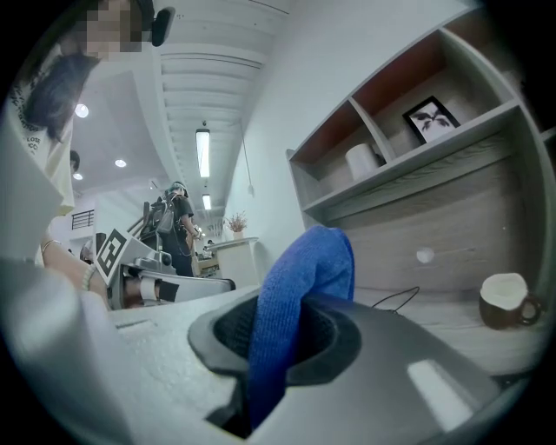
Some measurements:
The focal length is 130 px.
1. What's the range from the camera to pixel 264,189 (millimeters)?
1218
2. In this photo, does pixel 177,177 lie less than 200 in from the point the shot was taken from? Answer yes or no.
yes
